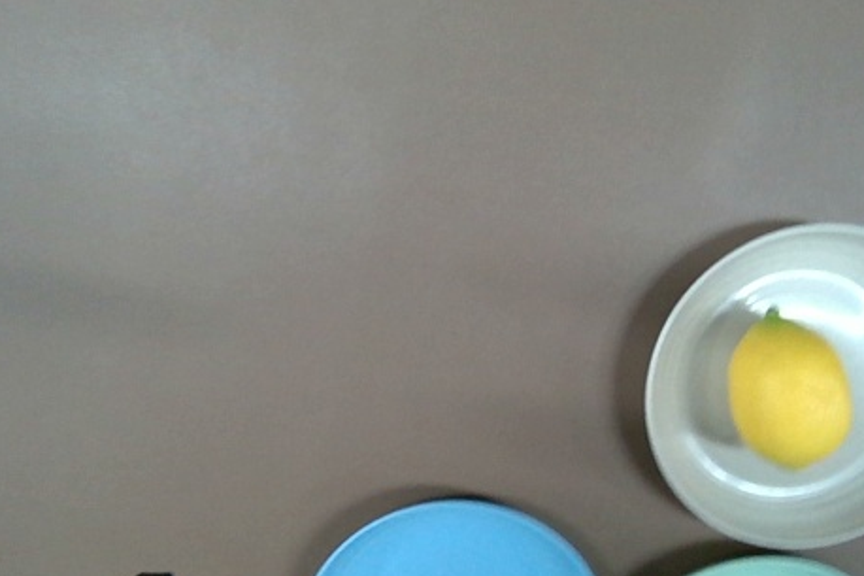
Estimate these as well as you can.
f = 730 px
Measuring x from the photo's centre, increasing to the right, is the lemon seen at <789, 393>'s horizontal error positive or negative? positive
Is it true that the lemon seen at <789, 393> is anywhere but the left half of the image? yes
